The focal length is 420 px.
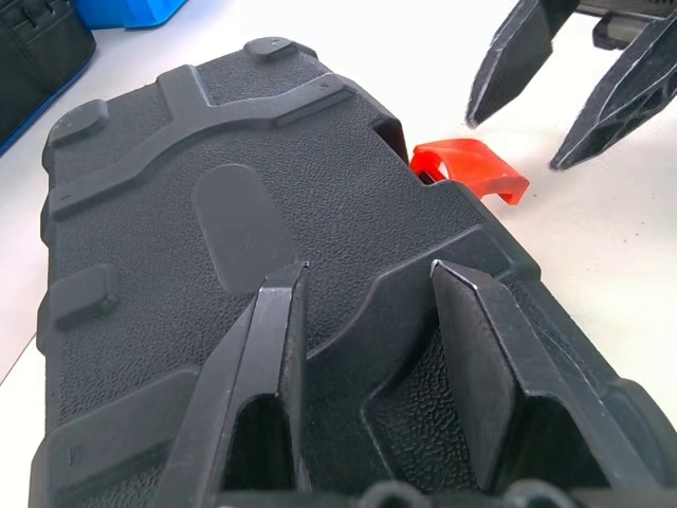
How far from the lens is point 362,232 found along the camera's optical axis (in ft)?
0.408

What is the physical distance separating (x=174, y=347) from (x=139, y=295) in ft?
0.081

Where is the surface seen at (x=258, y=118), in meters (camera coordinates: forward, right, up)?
(0.165, -0.031, 0.055)

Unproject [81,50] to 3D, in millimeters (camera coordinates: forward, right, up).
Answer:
(365, -227, 184)

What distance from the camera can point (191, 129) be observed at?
16.9 centimetres

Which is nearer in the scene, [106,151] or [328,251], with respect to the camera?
[328,251]

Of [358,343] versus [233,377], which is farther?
[358,343]

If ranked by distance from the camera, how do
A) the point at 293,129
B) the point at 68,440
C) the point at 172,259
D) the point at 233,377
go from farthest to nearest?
1. the point at 293,129
2. the point at 172,259
3. the point at 68,440
4. the point at 233,377

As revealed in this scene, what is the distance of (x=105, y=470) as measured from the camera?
9.5 centimetres

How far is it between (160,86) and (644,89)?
0.644 feet

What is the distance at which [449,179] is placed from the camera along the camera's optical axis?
0.481 feet

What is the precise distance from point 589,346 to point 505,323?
0.148 ft

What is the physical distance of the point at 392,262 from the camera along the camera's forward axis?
0.379 feet

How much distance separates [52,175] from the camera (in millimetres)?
177

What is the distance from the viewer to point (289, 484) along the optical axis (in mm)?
71

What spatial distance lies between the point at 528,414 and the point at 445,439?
3.2 cm

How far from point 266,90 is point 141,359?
0.404 ft

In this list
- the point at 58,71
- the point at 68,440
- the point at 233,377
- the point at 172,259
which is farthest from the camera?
the point at 58,71

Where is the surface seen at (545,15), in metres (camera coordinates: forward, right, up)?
(0.162, 0.082, 0.095)

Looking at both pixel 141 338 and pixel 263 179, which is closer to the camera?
pixel 141 338

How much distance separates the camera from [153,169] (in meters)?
0.161

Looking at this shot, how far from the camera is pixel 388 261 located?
11.6 cm

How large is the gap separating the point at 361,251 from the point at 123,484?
0.082 m
